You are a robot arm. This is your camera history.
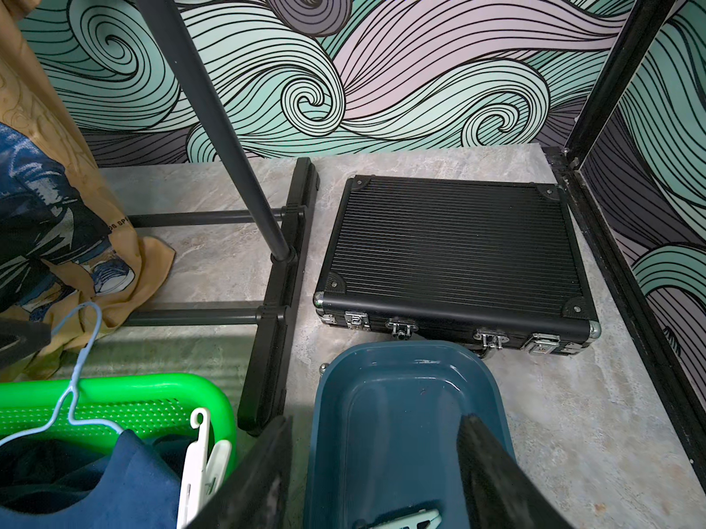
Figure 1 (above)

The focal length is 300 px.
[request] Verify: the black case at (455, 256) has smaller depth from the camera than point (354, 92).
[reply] Yes.
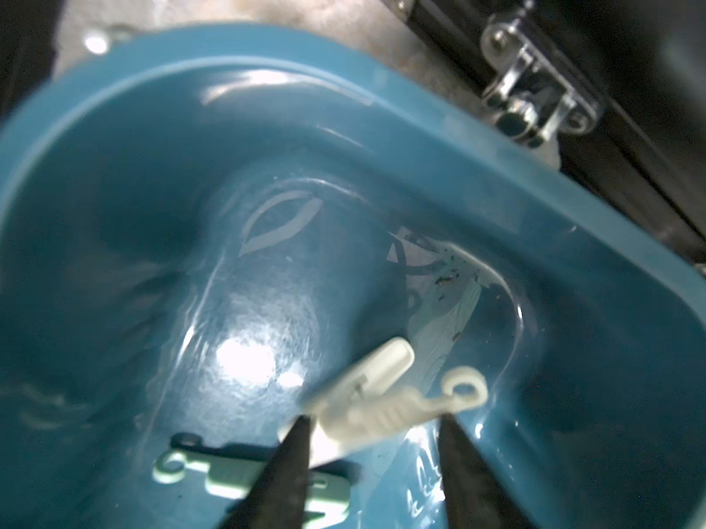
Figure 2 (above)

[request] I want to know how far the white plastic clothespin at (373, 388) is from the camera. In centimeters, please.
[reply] Roughly 12.1 centimeters from the viewpoint.
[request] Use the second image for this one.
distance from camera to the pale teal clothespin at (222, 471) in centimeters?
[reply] 12.6 centimeters, roughly.
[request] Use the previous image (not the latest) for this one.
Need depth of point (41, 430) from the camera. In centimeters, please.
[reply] 29.8 centimeters.
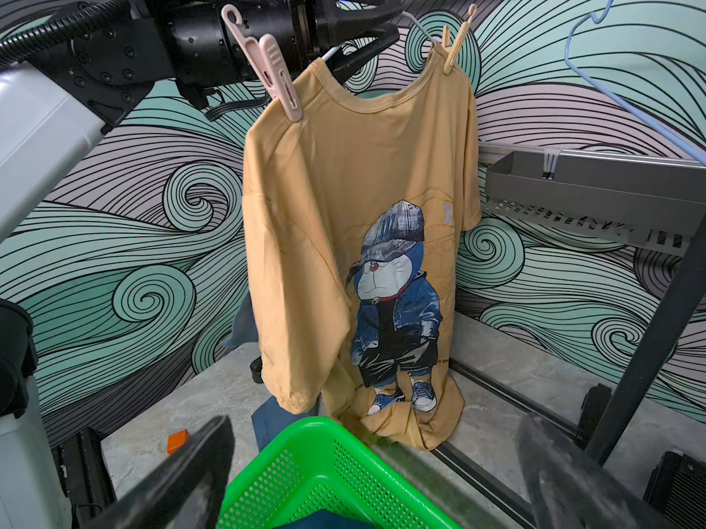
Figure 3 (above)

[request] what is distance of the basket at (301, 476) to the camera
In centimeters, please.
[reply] The camera is 48.2 centimeters from the basket at (301, 476).
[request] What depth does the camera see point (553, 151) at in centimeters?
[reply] Approximately 45.9 centimeters.
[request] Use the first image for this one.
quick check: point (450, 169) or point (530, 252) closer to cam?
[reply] That would be point (530, 252).
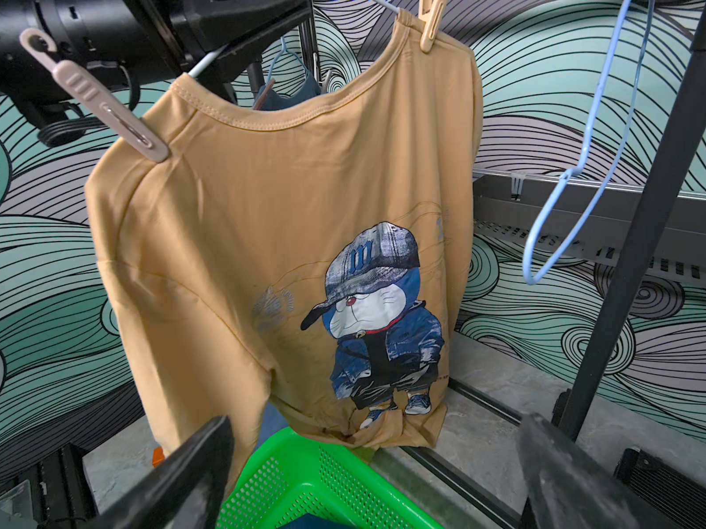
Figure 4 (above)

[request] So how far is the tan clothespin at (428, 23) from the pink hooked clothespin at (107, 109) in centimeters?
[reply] That's roughly 26.2 centimeters.
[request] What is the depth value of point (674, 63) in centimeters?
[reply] 36.2 centimeters, roughly.
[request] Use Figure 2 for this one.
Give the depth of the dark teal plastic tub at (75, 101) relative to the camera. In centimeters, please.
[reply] I'd say 4.9 centimeters.
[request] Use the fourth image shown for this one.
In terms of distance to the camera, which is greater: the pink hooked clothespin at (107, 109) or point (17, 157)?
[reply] point (17, 157)
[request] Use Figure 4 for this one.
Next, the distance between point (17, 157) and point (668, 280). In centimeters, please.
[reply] 104.6 centimeters or so.
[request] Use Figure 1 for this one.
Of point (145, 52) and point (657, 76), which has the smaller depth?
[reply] Closer: point (657, 76)
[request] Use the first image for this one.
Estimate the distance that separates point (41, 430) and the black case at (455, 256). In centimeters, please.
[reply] Around 44.2 centimeters.
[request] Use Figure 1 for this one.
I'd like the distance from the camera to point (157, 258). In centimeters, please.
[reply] 46.7 centimeters from the camera.
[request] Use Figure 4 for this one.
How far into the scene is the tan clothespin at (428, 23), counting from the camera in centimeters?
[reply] I'd estimate 26.9 centimeters.
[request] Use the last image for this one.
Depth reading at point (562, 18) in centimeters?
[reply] 42.2 centimeters or so.
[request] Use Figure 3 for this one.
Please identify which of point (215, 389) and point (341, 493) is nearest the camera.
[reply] Point (341, 493) is closer to the camera.
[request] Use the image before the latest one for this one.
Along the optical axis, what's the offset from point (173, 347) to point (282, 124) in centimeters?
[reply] Estimated -46.8 centimeters.
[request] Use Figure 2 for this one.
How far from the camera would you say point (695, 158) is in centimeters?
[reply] About 6.5 centimeters.
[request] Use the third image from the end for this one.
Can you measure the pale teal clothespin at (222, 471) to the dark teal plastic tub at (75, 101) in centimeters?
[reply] It's about 12.9 centimeters.
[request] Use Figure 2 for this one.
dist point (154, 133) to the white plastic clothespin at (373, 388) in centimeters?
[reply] Roughly 10.5 centimeters.
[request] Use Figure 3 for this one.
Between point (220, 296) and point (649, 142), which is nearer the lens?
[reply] Point (649, 142) is closer to the camera.
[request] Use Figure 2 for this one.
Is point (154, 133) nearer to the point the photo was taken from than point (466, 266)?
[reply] Yes.
